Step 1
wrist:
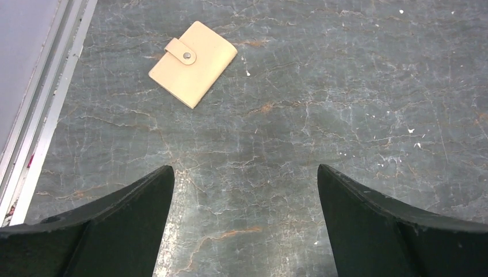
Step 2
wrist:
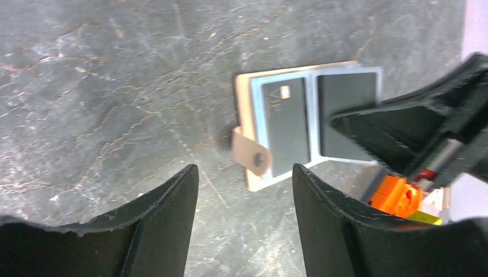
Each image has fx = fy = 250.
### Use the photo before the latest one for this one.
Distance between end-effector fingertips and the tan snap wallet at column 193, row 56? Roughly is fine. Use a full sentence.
The distance from the fingertips to the tan snap wallet at column 193, row 56 is 9 in.

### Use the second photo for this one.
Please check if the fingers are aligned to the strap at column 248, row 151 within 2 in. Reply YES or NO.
YES

